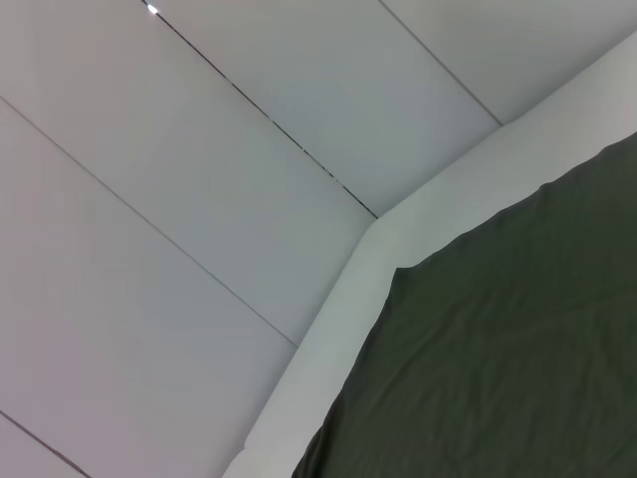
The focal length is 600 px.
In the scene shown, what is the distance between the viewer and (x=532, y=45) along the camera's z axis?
0.957 metres

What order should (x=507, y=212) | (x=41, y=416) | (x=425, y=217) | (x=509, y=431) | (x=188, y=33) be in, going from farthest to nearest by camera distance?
(x=188, y=33)
(x=425, y=217)
(x=41, y=416)
(x=507, y=212)
(x=509, y=431)

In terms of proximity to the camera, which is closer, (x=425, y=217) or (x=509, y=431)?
(x=509, y=431)

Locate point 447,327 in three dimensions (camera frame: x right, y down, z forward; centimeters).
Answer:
(13.6, 9.5, 67.0)

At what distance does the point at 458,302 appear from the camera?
693mm

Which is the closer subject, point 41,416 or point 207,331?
point 41,416

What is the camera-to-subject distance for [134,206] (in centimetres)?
109.5

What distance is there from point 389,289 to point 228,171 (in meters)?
0.467

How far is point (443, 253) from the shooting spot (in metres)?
0.838

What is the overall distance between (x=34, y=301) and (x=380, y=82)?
707 millimetres

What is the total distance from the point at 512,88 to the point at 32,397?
89.6 centimetres

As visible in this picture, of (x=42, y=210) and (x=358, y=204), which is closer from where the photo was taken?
(x=42, y=210)

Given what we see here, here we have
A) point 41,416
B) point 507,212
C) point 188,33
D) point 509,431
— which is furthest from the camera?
point 188,33

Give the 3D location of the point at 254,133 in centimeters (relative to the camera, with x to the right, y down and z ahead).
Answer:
(-15.1, -23.2, 130.0)

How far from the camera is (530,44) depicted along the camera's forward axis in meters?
0.958

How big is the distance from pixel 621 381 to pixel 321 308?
2.726 feet

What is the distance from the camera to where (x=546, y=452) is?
408mm

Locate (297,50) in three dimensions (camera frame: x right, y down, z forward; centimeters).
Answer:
(-5.3, -37.3, 118.0)

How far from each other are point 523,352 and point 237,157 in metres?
0.860

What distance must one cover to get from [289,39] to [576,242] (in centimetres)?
77.6

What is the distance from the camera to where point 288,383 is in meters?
1.023

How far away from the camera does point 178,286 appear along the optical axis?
1076 millimetres

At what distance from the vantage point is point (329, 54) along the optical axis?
115.0 centimetres
